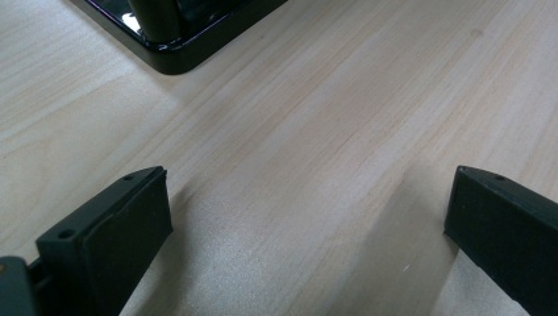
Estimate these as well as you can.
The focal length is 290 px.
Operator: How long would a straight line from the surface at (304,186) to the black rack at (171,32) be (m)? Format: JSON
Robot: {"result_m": 0.081}
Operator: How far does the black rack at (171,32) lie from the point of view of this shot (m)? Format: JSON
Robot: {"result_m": 0.115}
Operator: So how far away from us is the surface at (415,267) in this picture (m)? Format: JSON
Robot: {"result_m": 0.092}
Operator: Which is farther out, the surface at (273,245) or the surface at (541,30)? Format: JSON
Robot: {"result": "surface at (541,30)"}
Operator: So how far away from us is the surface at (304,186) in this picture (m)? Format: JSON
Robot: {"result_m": 0.104}
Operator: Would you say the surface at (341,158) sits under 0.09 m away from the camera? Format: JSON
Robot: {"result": false}
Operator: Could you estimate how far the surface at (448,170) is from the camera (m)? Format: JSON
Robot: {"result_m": 0.107}
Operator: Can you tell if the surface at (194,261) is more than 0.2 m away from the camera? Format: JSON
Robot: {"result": false}
